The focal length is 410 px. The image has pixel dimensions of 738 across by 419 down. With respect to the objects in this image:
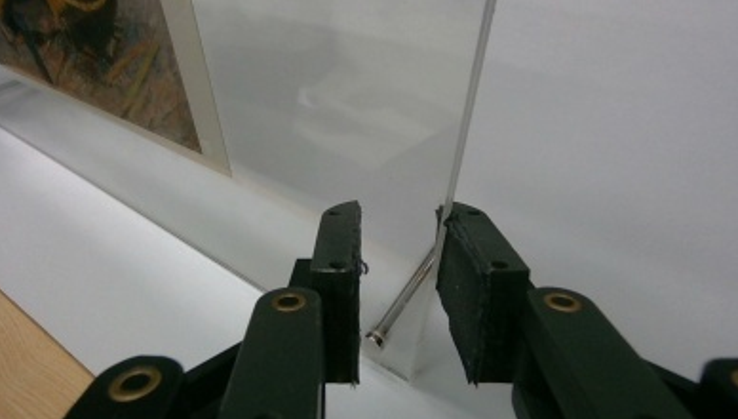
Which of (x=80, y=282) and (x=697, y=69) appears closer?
(x=80, y=282)

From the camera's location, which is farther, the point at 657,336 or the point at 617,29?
the point at 617,29

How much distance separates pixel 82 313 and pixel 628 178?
237 mm

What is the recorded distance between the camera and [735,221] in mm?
161

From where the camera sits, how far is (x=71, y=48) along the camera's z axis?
13.7cm

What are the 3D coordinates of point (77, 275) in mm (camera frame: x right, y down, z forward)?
(-129, 29, 180)

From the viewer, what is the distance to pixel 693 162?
0.590 feet

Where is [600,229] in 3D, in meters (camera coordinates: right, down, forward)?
(0.092, 0.008, 0.165)

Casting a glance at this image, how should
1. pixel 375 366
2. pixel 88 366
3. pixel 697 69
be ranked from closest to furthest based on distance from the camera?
1. pixel 375 366
2. pixel 88 366
3. pixel 697 69

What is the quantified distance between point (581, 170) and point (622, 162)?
0.063 feet

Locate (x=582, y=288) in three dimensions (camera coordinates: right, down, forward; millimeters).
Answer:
(78, 29, 151)

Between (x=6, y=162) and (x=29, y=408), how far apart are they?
16.0cm

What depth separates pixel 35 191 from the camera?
217mm

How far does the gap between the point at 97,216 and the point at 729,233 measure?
27.5 cm

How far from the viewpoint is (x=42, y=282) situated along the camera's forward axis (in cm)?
17.9

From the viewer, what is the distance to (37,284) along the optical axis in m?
0.179

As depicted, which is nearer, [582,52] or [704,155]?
[704,155]

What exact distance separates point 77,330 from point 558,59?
270mm

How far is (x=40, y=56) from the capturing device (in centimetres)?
16.3

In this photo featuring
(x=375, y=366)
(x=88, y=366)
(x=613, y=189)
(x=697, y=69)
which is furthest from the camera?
(x=697, y=69)

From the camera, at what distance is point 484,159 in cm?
19.5

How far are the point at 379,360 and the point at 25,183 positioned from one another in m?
0.220

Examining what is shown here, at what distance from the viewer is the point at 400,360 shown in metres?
0.132
